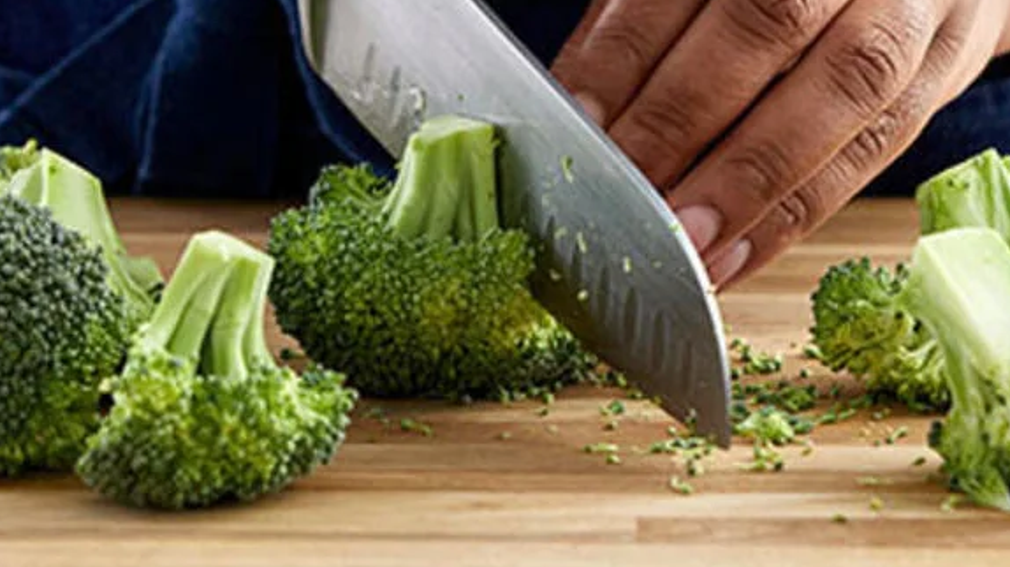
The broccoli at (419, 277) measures 6.3 cm across.
